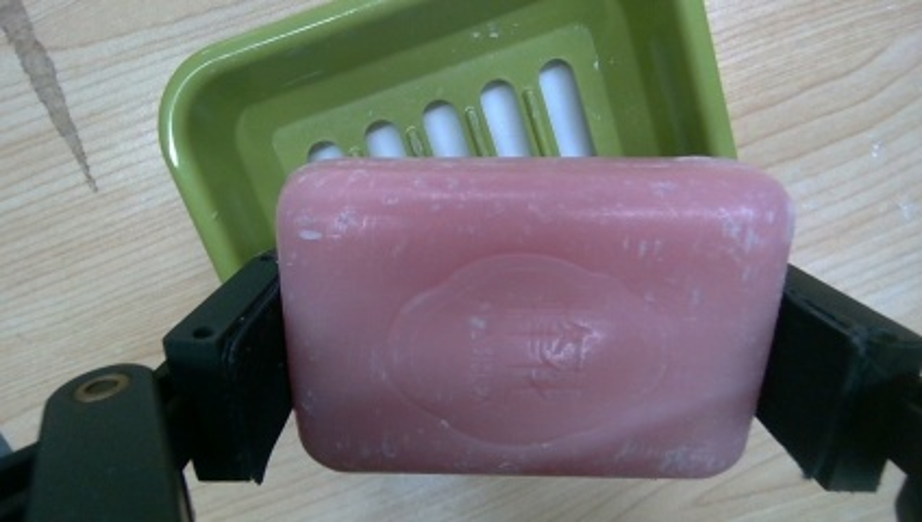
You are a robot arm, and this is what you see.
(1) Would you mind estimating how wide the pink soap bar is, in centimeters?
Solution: It's about 4.8 cm across.
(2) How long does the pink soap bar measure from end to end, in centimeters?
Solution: Looks like 7.1 cm.
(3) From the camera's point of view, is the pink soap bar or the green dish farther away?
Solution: The green dish lies farther out.
